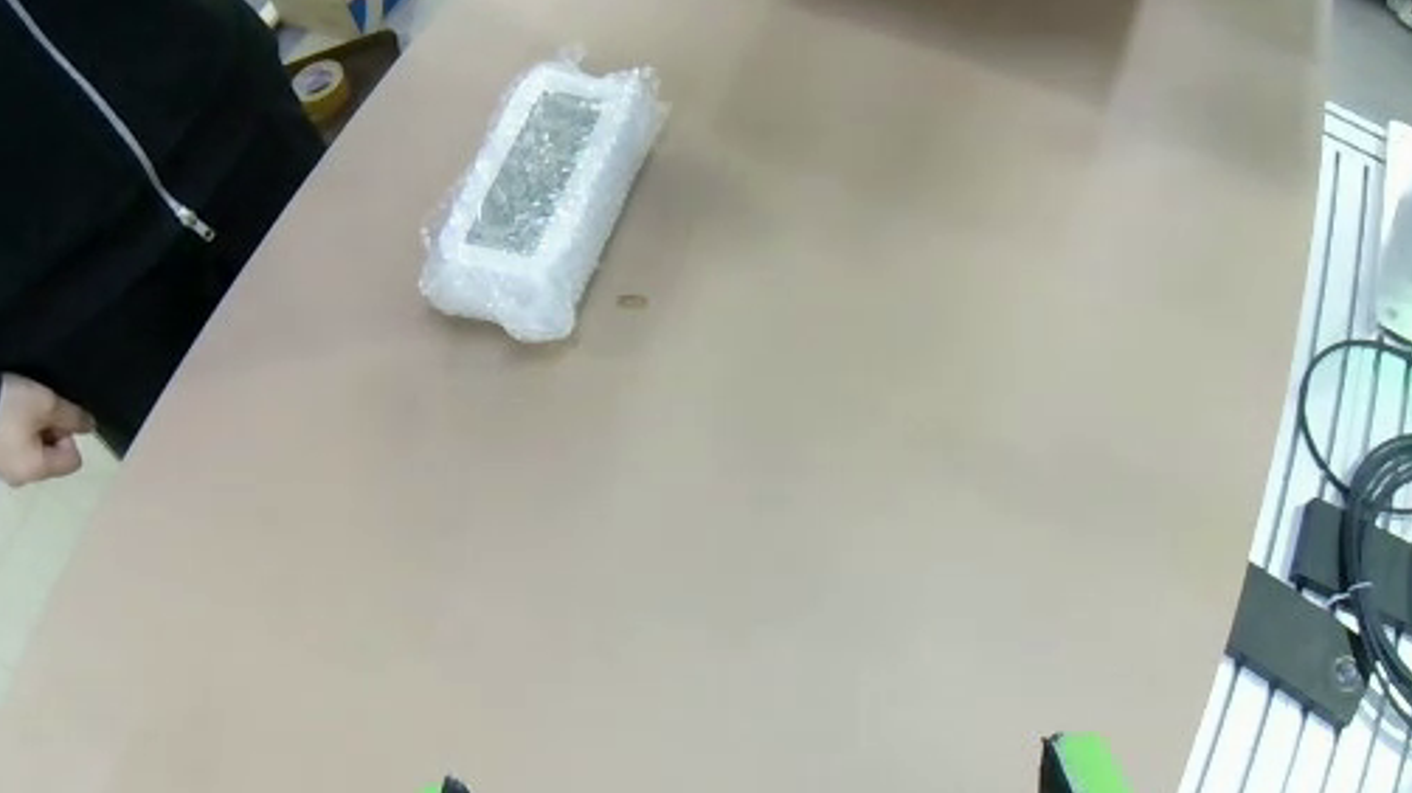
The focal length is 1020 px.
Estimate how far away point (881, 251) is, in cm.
54.7
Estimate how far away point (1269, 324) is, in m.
0.52
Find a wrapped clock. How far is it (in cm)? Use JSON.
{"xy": [544, 189], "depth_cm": 51.7}
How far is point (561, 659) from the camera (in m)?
0.48
